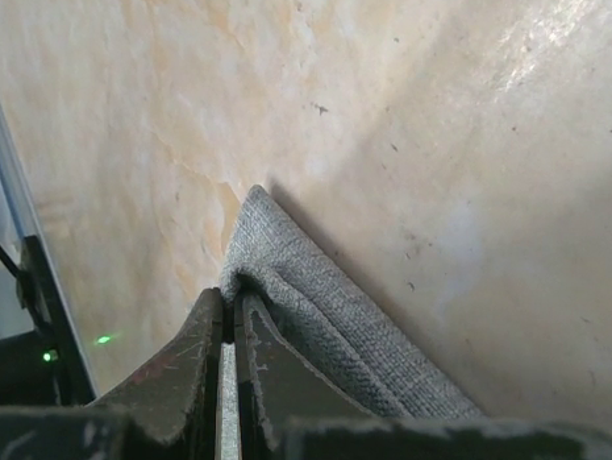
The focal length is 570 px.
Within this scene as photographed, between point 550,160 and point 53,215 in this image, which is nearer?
point 550,160

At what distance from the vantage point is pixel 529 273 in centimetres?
9.9

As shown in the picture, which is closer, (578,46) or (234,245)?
(578,46)

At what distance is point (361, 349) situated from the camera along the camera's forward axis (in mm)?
127

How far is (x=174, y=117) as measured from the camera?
0.193m

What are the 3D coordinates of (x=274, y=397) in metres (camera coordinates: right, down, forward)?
(-0.005, 0.023, 0.079)

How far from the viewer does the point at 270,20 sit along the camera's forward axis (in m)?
0.139

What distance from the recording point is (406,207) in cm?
11.7

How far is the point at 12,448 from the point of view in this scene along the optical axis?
0.031 meters

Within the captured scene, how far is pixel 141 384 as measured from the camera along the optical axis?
0.082 meters

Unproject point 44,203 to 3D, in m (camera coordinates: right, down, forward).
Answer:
(-0.186, -0.019, 0.386)

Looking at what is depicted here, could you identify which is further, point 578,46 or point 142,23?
point 142,23

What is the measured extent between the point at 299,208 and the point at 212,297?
1.26 inches

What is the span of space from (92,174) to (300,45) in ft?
0.599

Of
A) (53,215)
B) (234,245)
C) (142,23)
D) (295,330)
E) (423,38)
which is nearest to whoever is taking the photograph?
(423,38)

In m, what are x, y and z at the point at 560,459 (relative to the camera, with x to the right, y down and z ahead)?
(0.014, 0.013, 0.034)

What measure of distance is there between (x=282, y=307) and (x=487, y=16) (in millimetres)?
81

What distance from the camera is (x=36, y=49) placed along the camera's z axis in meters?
0.321

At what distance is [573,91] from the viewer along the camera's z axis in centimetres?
8.7

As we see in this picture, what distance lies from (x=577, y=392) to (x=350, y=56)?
0.246 feet

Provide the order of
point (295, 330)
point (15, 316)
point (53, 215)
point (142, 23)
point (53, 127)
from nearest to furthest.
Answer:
point (295, 330)
point (142, 23)
point (53, 127)
point (53, 215)
point (15, 316)

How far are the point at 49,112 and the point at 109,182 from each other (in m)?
0.099

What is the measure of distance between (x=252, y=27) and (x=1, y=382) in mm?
324
